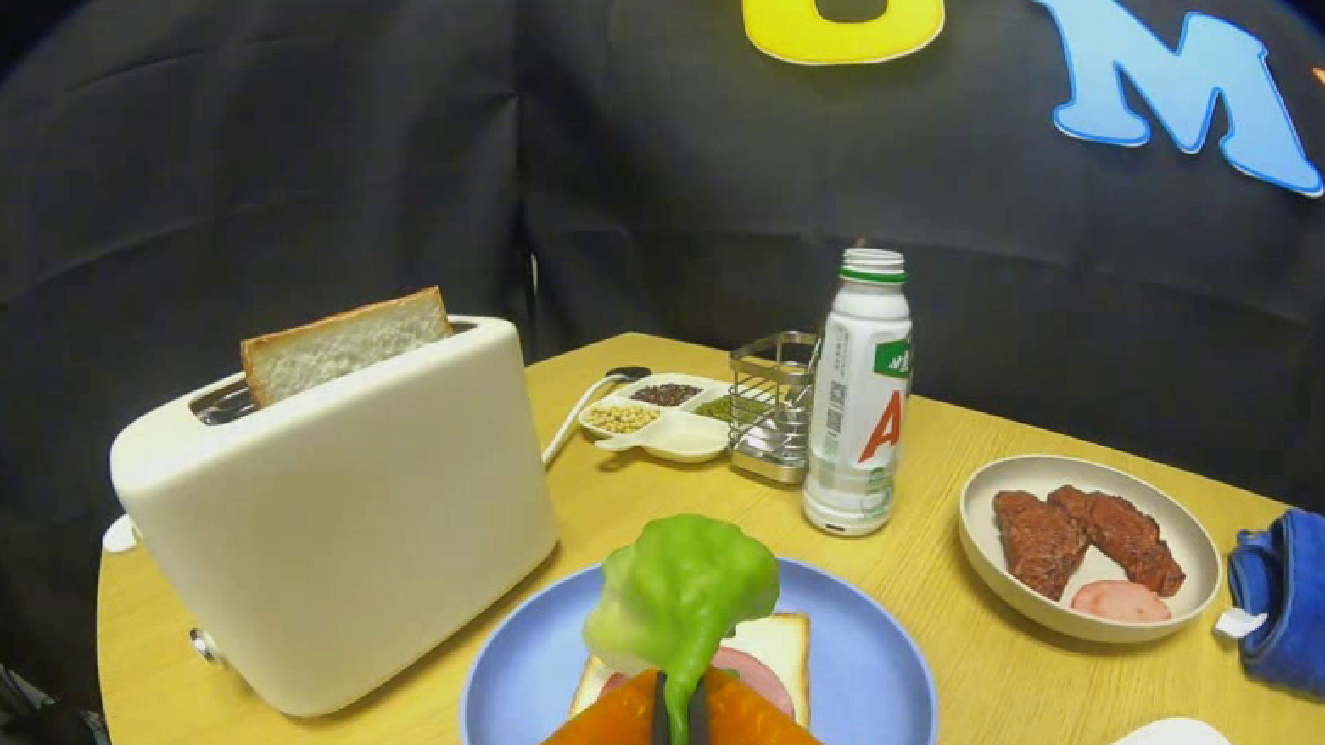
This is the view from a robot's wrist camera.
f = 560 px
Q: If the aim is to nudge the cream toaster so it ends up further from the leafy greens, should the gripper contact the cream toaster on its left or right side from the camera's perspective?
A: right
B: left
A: A: right
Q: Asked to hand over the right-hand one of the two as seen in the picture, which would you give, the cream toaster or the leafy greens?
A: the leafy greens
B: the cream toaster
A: A: the leafy greens
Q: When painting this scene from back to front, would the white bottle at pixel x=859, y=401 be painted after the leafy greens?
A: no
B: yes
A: A: no
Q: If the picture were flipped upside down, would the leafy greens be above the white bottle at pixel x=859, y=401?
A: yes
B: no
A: A: yes
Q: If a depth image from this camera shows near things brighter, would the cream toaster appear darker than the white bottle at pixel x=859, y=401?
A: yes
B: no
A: B: no
